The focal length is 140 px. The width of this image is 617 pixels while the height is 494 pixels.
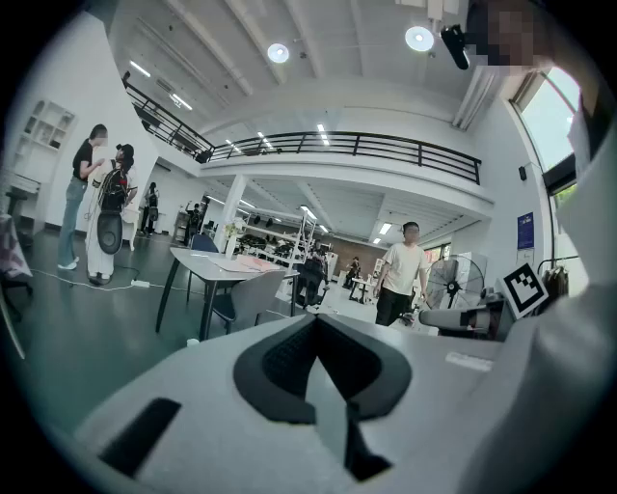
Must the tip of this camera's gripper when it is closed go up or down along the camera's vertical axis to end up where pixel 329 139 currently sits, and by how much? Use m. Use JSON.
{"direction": "up", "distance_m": 2.425}

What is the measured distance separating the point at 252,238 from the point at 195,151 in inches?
172.97

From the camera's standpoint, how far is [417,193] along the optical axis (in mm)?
1983

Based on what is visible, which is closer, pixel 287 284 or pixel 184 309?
pixel 184 309

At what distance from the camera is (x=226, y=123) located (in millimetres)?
4530

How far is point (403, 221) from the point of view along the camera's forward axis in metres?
3.875

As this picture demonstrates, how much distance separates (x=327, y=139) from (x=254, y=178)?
199.2 cm

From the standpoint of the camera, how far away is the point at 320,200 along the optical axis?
4.454m

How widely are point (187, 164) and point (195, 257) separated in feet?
16.627

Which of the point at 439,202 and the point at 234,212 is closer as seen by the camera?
the point at 439,202

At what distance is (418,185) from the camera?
1983mm

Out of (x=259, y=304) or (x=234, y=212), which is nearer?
(x=259, y=304)

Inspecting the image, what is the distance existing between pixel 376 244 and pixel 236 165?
5356 millimetres

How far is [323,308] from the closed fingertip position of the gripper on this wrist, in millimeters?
3562

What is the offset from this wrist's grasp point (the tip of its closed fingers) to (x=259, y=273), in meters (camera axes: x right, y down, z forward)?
(-0.417, 0.173, 0.976)

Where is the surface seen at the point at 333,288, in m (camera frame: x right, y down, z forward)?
(0.799, 1.678, 5.452)

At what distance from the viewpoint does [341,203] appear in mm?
4184

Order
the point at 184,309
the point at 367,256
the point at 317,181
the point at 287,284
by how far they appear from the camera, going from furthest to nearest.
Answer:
the point at 367,256 > the point at 287,284 > the point at 317,181 > the point at 184,309

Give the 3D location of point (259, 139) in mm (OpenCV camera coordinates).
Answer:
(-1535, -3076, 3585)

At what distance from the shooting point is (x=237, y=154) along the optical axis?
4156 mm

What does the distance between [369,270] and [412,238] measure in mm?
3850

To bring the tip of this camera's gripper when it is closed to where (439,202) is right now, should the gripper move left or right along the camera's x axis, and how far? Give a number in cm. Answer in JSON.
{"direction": "right", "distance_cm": 208.1}

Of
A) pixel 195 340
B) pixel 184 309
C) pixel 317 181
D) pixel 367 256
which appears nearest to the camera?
pixel 195 340

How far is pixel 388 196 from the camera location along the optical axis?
265.9 cm

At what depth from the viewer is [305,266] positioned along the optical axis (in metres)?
2.497

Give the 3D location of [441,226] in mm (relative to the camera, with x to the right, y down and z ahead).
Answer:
(3577, -509, 3265)

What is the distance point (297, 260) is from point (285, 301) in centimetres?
81.0
